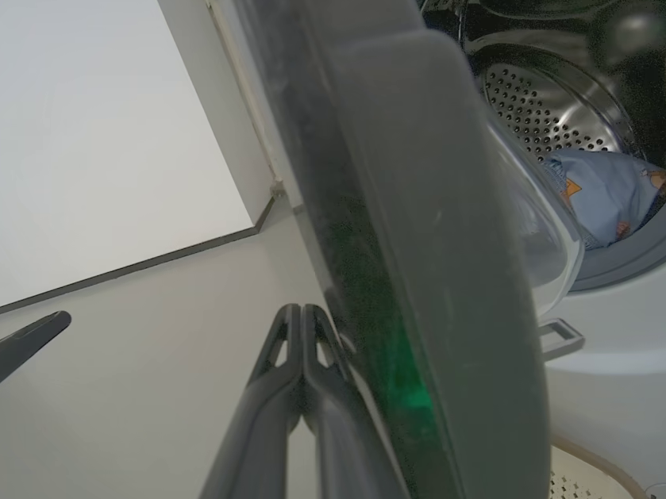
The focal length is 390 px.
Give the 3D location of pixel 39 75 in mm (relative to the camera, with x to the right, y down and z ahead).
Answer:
(-1026, -613, 1226)

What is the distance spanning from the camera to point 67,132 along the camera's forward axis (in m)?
1.335

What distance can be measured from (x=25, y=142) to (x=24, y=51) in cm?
33.5

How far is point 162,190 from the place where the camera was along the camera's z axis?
142.9cm

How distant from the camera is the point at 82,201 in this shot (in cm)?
144.6

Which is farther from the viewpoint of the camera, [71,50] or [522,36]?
[71,50]

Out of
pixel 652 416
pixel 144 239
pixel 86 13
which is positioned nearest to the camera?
pixel 652 416

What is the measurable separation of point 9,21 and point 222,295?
1187 mm

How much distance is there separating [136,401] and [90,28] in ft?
3.881

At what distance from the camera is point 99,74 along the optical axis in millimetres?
1247

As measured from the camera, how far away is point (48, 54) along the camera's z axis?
1199mm

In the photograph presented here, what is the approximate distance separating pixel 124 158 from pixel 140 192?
5.50 inches

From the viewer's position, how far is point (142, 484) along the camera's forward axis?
2.052 feet

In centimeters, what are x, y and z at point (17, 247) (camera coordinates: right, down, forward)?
(-138.3, -1.0, 153.6)

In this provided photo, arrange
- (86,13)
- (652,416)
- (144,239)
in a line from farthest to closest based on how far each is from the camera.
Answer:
1. (144,239)
2. (86,13)
3. (652,416)

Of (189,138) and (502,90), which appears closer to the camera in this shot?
(502,90)

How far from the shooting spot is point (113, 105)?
130.4 cm

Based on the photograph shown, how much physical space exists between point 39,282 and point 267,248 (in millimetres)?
1111

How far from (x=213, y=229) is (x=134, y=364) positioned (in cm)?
67.6

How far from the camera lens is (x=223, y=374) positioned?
842mm

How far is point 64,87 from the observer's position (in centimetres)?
125.1

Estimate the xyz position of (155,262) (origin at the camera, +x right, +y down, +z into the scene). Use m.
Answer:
(-0.762, 0.059, 1.586)

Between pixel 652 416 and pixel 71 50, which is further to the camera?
pixel 71 50
